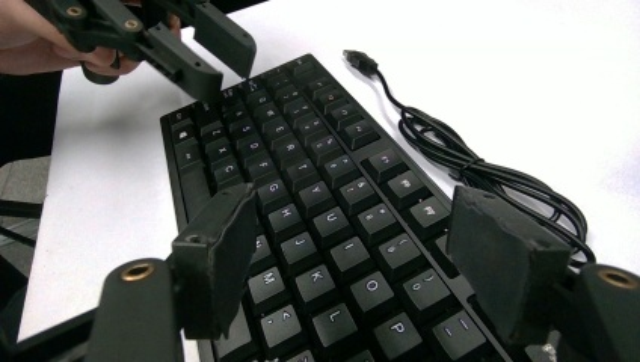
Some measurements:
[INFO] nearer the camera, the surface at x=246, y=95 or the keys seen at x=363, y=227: The keys seen at x=363, y=227
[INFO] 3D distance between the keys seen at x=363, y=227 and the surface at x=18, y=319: 26.3 cm
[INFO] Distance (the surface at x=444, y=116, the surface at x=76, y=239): 24.7 cm
